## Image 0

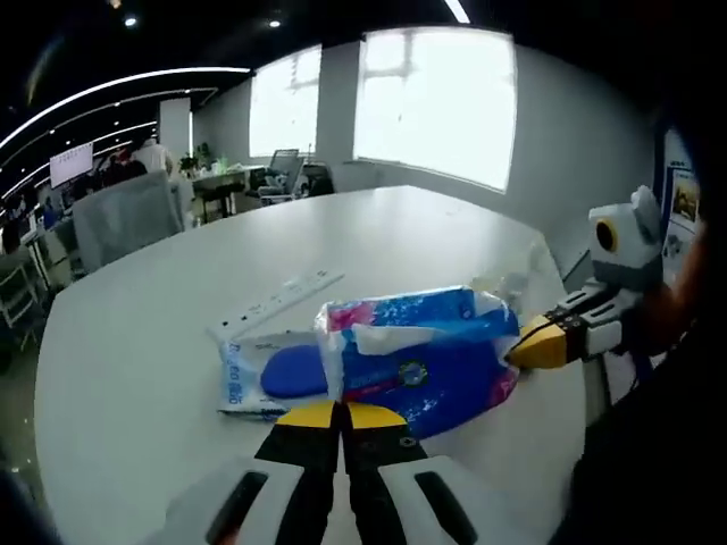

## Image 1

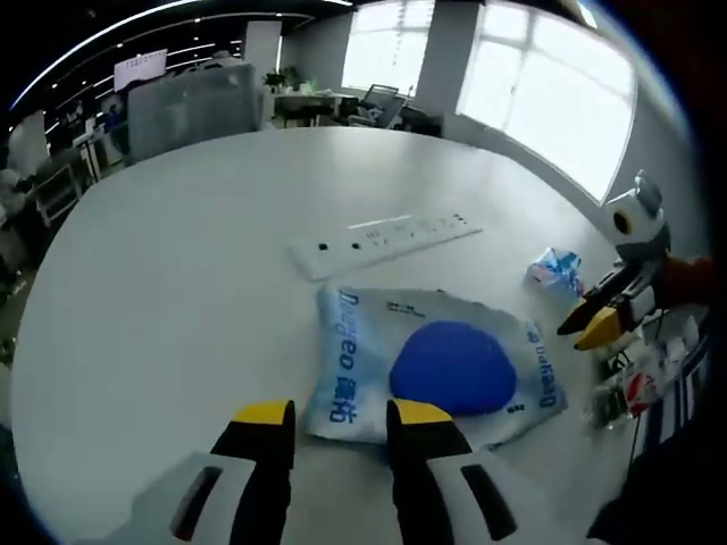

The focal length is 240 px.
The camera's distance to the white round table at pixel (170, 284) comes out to 7 inches.
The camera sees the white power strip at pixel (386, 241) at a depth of 10 inches.
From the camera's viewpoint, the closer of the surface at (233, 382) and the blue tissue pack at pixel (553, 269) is the surface at (233, 382).
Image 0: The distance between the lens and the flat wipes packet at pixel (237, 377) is 11 inches.
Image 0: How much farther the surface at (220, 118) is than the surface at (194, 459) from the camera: 129 inches.
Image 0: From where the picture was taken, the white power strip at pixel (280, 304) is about 16 inches away.
